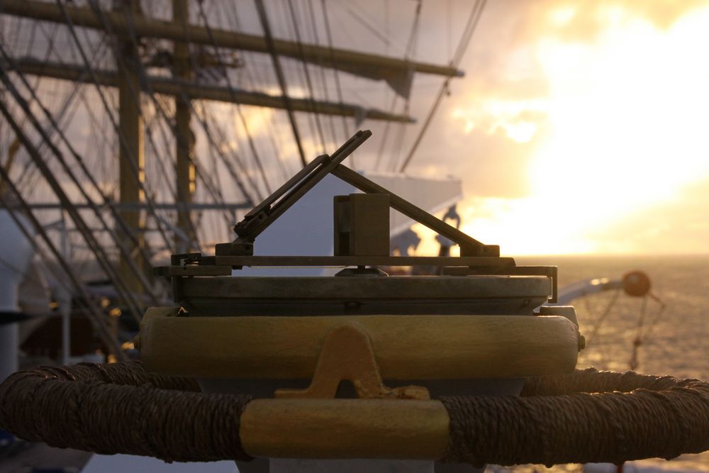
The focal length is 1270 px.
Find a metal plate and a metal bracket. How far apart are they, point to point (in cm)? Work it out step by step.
Metal plate: pixel (366, 296), depth ≈ 82.4 cm
Metal bracket: pixel (351, 367), depth ≈ 80.7 cm
Offset across the image ≈ 4.6 cm
Depth offset = 82.4 − 80.7 = 1.7 cm
Distance = √(offset across the image² + depth offset²) = √(4.6² + 1.7²) = 4.9 cm
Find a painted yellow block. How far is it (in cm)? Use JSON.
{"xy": [387, 341], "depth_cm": 81.0}
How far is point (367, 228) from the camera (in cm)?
89.6
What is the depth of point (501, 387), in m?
0.876
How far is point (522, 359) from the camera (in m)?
0.831
